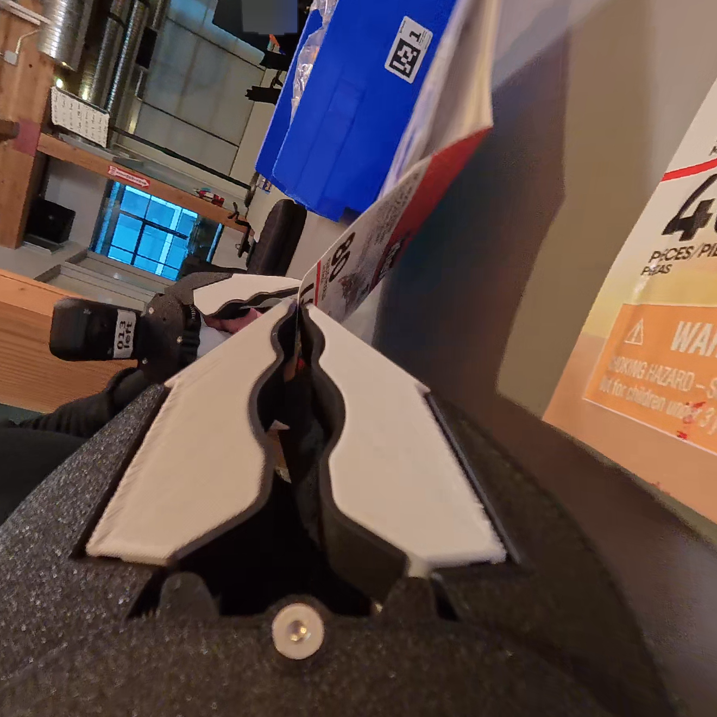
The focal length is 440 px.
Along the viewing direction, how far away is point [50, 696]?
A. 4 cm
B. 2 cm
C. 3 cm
A. 4 cm
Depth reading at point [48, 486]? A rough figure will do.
7 cm.
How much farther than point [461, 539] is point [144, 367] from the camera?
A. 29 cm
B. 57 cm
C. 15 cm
A. 29 cm
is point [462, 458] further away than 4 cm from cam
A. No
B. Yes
B. Yes
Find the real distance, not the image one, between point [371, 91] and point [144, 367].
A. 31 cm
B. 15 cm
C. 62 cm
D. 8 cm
A. 31 cm
